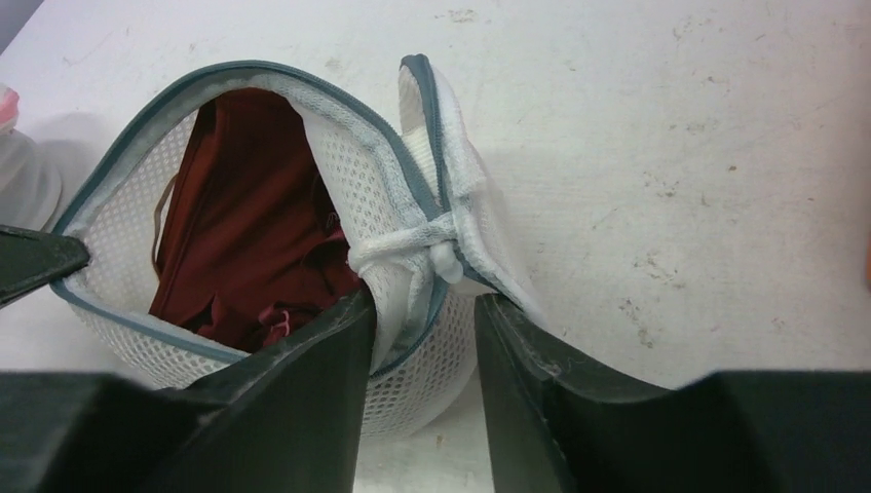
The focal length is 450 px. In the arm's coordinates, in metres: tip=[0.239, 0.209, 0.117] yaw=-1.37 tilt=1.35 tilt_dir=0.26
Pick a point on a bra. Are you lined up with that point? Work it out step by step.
Bra: pixel (247, 204)
Going straight down, the gripper lands at: (423, 300)
Error right in the picture ~ -0.096 m
Error up in the picture ~ 0.064 m
Picture right, in the arm's axes = (cos(yaw), sin(yaw)) = (cos(-1.37), sin(-1.37)) = (0.199, -0.980)
Picture up, in the arm's axes = (-sin(yaw), cos(yaw)) = (0.980, 0.199)
Move = error right * picture right + error up * picture up = -0.096 * (0.199, -0.980) + 0.064 * (0.980, 0.199) = (0.044, 0.107) m
New position = tip + move = (0.239, 0.209) + (0.044, 0.107) = (0.283, 0.316) m
Distance to move = sqrt(0.044**2 + 0.107**2) = 0.116 m
Lined up (within 0.02 m)? 0.116 >= 0.02, so no
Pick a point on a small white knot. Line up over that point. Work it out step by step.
Small white knot: pixel (443, 253)
Going straight down, the gripper lands at: (423, 300)
Error right in the picture ~ 0.011 m
Error up in the picture ~ 0.006 m
Picture right, in the arm's axes = (cos(yaw), sin(yaw)) = (cos(-1.37), sin(-1.37)) = (0.199, -0.980)
Picture up, in the arm's axes = (-sin(yaw), cos(yaw)) = (0.980, 0.199)
Move = error right * picture right + error up * picture up = 0.011 * (0.199, -0.980) + 0.006 * (0.980, 0.199) = (0.008, -0.010) m
New position = tip + move = (0.239, 0.209) + (0.008, -0.010) = (0.247, 0.199) m
Distance to move = sqrt(0.008**2 + (-0.010)**2) = 0.013 m
Lined up before moving (within 0.02 m)? 0.013 < 0.02, so yes
